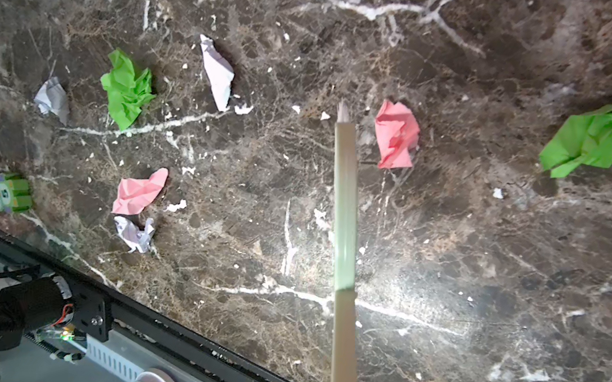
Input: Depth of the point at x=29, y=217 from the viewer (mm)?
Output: 557 mm
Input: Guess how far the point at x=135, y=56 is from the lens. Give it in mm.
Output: 405 mm
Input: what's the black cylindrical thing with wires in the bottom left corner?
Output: looks like a motor
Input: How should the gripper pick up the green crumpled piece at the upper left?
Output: Pinch it gently by a raised fold, since it looks light and easy to crush.
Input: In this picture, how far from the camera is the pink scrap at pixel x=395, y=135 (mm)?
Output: 255 mm
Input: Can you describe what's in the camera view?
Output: Crumpled scraps in green, pink and white are scattered over a brown marbled surface, along with tiny white bits. A long, narrow pale bar sticks up from the bottom edge, probably part of the gripper. Some black framing and a motor-like part with wires show at the lower left.
